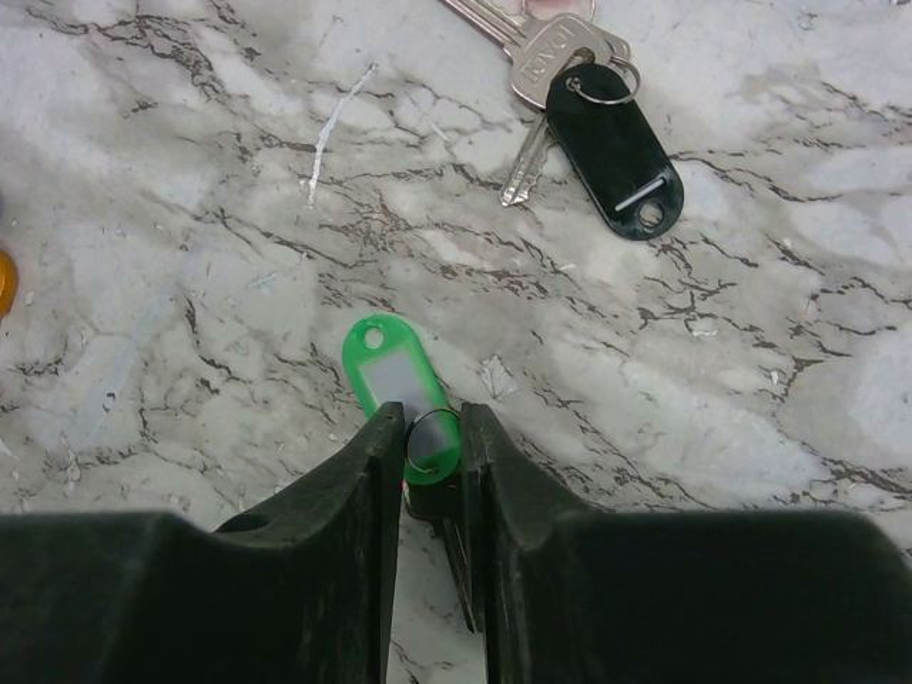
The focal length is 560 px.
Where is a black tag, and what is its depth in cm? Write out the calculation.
Position in the image: (634, 185)
Endpoints: (567, 71), (661, 233)
Span in the image = √((661 − 567)² + (233 − 71)²) = 187 px
Real span ≈ 4.9 cm
Depth = focal length × real span / span in the image = 560 × 4.9 / 187 = 14.7 cm
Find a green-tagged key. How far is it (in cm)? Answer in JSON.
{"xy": [388, 366], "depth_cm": 15.3}
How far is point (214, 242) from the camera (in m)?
0.162
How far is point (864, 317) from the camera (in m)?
0.143
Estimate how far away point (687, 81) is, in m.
0.148
